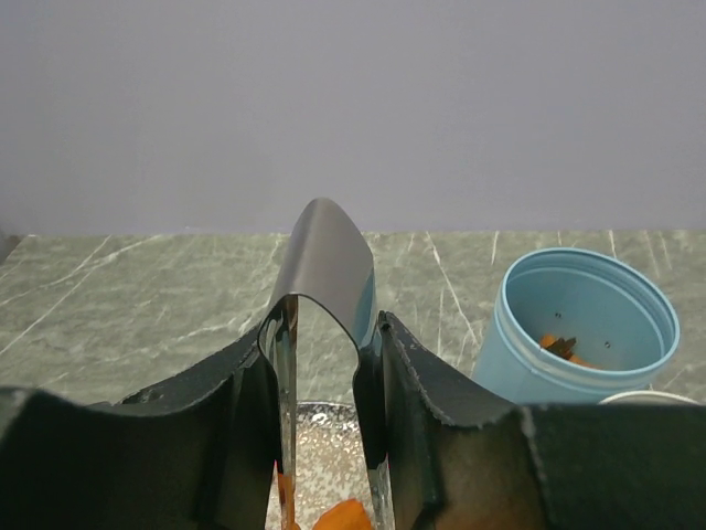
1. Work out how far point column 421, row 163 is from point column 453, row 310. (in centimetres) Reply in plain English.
The straight-line distance between point column 421, row 163 and point column 453, row 310 is 17.5 centimetres.
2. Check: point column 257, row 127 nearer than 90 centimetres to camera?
yes
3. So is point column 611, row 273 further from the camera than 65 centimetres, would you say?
no
